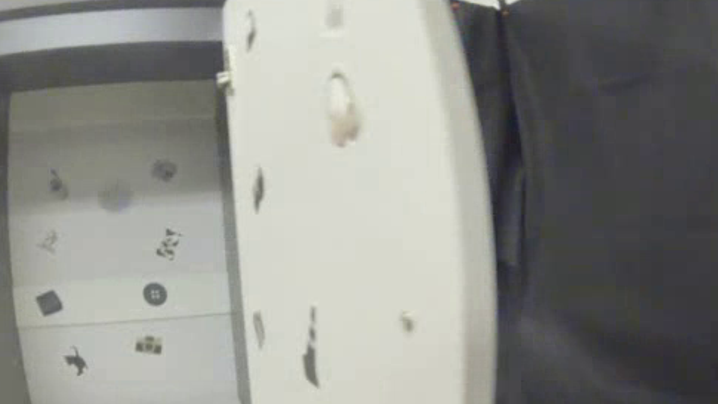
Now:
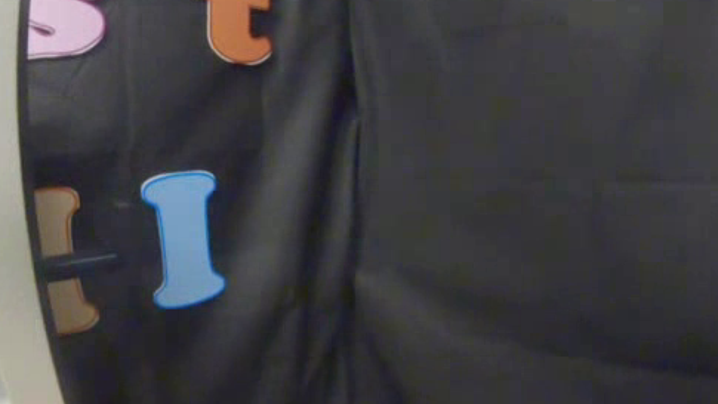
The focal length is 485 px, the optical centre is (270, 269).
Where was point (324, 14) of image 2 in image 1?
[487, 64]
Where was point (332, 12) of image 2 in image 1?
[494, 62]
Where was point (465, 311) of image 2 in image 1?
[622, 358]
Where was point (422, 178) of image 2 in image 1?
[587, 227]
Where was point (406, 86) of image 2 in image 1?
[569, 137]
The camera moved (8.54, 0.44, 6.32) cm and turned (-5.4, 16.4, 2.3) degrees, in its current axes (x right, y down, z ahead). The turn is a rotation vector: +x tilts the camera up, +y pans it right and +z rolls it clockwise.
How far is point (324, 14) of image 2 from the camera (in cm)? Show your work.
Same point in image 1: (487, 64)
Lens distortion: too large to triangulate
Estimated depth ≈ 108.4 cm
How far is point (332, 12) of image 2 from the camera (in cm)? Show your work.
Same point in image 1: (494, 62)
Lens distortion: too large to triangulate
Estimated depth ≈ 109.2 cm
